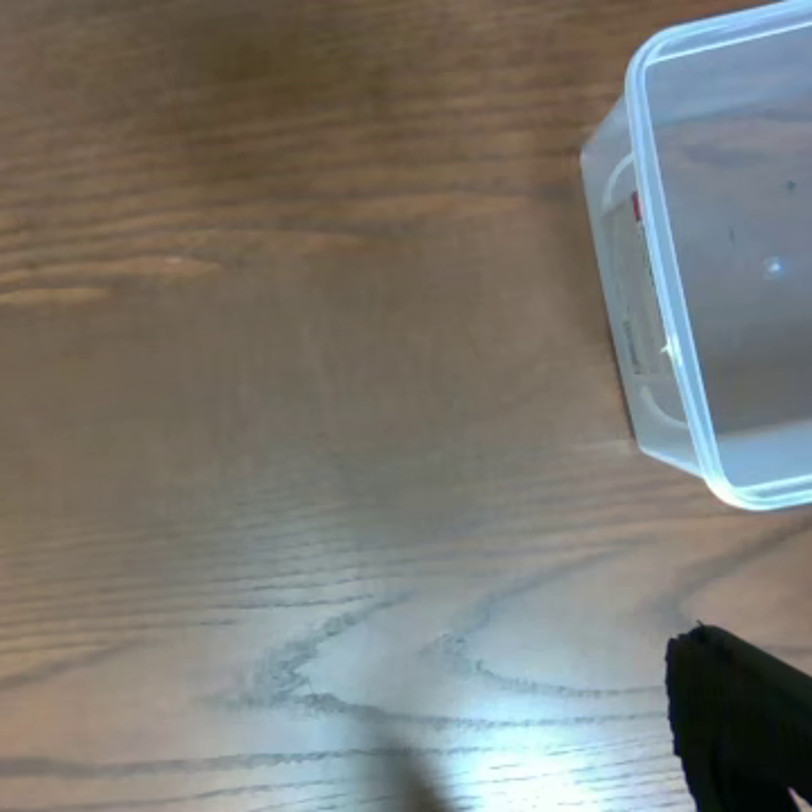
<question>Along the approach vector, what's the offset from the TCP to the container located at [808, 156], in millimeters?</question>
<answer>I'd say 315 mm.</answer>
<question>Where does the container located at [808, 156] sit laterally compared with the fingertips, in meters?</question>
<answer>0.250 m to the right, roughly.</answer>
